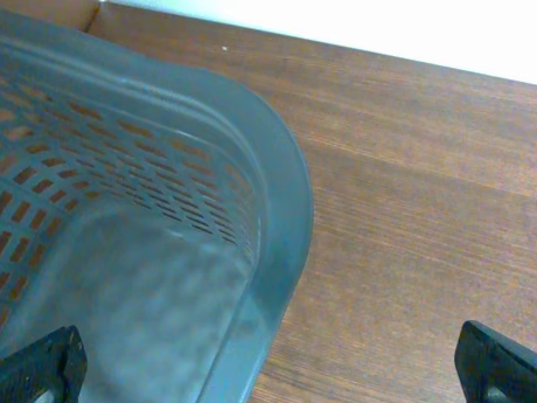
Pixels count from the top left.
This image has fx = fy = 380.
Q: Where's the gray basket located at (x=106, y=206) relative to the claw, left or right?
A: left
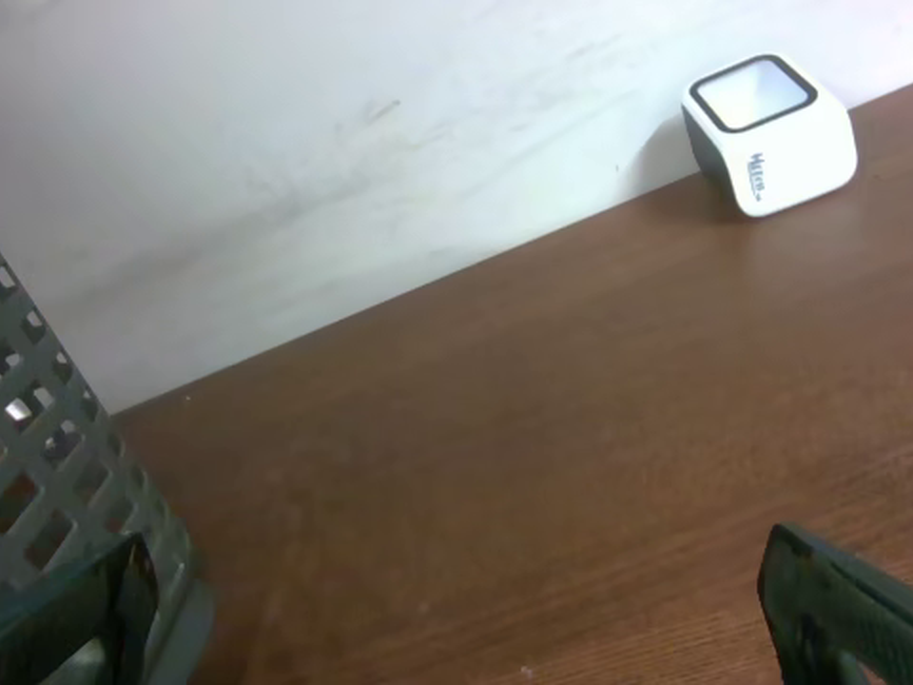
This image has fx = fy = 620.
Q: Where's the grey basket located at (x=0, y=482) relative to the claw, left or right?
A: left
